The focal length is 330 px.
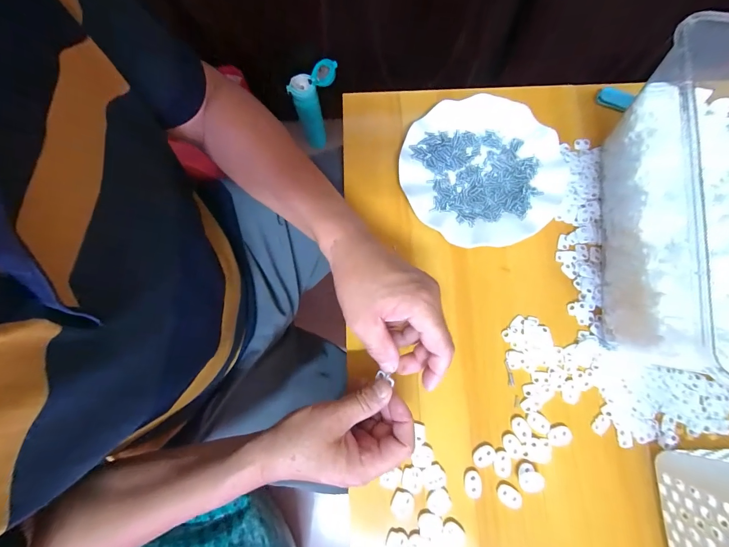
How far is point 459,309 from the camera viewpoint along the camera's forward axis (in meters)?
0.375

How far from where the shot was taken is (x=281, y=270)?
1.587ft

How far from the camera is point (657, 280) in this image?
0.282 metres

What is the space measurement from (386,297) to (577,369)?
0.237 meters

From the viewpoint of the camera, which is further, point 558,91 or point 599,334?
point 558,91

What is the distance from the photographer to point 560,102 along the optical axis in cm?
44.3

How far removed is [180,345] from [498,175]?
38.3 cm

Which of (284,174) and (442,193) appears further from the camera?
(442,193)

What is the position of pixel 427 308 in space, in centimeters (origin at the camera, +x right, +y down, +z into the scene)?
(4.9, 2.8, 25.9)

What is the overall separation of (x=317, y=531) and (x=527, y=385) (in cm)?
61.9

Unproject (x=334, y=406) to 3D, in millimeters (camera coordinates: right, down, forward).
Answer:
(-25, 112, 280)

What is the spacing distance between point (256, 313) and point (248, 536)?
0.410 metres

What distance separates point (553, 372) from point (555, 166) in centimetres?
22.9

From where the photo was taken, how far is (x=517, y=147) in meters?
0.400

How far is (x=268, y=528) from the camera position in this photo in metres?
0.603

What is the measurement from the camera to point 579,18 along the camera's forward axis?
71.9 cm

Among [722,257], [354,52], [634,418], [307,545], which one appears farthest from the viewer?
[354,52]

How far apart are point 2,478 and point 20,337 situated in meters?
0.080

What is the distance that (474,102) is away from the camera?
0.398m

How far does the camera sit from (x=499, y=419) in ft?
1.112

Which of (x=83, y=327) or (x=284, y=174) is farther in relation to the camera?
(x=284, y=174)

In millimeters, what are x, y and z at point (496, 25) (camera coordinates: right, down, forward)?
(291, -548, 735)

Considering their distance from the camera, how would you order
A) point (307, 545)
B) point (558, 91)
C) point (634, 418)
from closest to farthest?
point (634, 418)
point (558, 91)
point (307, 545)
